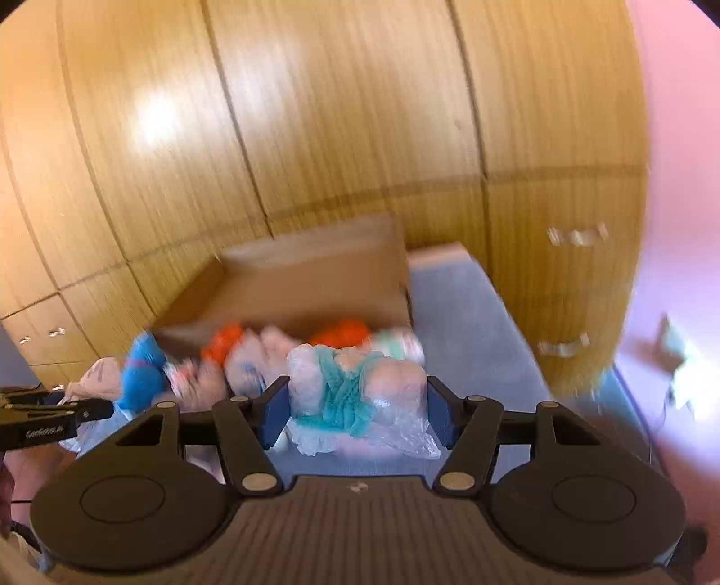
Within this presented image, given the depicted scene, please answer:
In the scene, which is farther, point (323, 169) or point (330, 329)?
point (323, 169)

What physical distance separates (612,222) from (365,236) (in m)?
0.43

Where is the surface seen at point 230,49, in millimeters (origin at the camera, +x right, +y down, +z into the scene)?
(-189, -380, 360)

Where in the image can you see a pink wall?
(675, 180)

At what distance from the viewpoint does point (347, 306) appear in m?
0.29

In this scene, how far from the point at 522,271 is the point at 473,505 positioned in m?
0.54

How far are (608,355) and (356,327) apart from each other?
0.66m

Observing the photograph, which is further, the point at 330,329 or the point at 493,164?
the point at 493,164

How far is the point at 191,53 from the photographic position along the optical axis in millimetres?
360

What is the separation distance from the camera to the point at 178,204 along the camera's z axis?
512 millimetres

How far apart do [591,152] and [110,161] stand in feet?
2.68

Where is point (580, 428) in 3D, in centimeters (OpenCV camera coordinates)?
(5.8, 3.2, 6.9)

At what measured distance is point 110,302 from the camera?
0.58m

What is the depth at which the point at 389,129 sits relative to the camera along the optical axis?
0.42 metres

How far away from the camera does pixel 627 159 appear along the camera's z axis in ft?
1.21

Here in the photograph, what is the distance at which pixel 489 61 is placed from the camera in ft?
1.11

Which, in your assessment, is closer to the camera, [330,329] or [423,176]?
[330,329]

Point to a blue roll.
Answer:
(144, 369)

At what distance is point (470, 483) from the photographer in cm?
5.5
